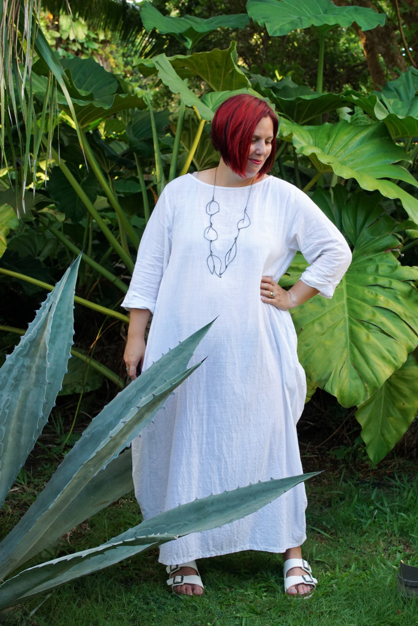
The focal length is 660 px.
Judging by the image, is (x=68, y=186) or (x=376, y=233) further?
(x=68, y=186)

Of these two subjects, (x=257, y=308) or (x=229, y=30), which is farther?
(x=229, y=30)

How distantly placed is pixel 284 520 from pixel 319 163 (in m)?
1.62

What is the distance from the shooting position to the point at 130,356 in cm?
217

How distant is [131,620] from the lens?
6.45 ft

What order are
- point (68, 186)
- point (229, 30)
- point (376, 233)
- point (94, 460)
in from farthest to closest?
point (229, 30) → point (68, 186) → point (376, 233) → point (94, 460)

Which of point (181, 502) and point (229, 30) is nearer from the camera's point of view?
point (181, 502)

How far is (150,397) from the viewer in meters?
1.62

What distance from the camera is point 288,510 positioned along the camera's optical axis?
214 centimetres

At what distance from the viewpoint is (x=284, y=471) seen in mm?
2111

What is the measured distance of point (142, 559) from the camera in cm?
233

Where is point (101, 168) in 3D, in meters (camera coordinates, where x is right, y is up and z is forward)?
(-0.61, 0.82, 3.75)

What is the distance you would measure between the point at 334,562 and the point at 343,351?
0.76 m

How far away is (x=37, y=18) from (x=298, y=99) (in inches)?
59.2

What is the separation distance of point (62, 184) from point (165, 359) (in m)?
2.27

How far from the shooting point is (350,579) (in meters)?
2.20

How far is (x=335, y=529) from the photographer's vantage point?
2629 mm

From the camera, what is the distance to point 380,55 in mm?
5672

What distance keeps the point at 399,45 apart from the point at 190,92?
3.82 meters

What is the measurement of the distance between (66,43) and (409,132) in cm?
714

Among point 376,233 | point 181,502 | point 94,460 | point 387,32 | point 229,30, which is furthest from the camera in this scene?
point 229,30

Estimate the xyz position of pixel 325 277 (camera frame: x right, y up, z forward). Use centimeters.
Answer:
(37, 11, 212)

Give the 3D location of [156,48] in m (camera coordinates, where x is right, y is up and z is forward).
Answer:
(-0.43, 2.15, 5.34)
